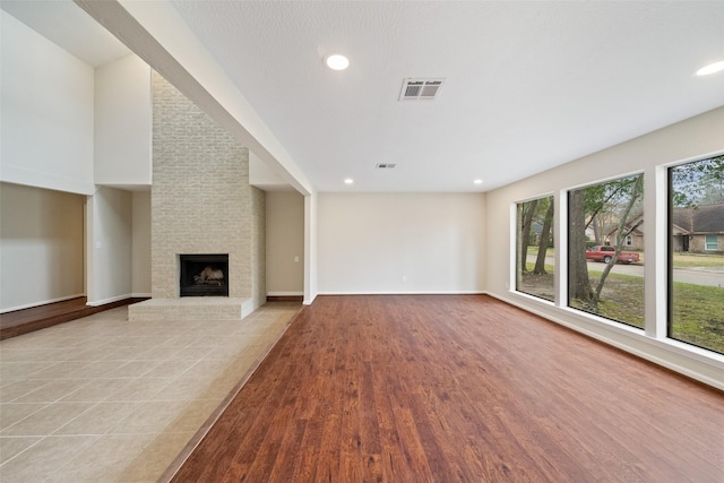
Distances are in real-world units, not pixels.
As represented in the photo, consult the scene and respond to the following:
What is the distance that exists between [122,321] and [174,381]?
3025 mm

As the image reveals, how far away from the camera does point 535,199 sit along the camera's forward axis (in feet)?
16.2

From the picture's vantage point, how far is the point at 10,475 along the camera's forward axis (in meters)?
1.57

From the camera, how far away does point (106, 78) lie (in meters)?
5.20

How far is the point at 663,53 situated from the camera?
1620mm

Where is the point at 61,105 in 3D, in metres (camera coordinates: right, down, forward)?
(-5.43, -2.46, 4.64)

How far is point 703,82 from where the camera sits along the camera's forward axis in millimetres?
1912

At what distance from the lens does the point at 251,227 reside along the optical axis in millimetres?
5285

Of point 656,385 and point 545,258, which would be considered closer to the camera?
point 656,385

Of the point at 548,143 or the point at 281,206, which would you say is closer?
the point at 548,143

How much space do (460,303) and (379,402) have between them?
3865mm

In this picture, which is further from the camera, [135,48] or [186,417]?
[186,417]

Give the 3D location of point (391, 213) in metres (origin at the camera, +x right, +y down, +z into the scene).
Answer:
(0.74, -0.70, 6.33)

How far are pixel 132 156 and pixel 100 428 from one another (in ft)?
17.1

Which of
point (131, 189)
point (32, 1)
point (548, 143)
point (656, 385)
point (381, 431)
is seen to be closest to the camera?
point (381, 431)

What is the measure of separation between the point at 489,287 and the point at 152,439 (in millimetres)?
6409

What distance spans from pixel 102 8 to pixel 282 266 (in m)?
5.43

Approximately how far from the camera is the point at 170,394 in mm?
2389

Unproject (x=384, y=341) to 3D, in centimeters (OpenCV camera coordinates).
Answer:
(29, 131, 339)

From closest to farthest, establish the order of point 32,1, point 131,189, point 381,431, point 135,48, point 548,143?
point 135,48 → point 381,431 → point 548,143 → point 32,1 → point 131,189

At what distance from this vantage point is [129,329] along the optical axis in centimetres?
413

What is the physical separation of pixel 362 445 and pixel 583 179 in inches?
172

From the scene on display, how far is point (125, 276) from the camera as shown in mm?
5801
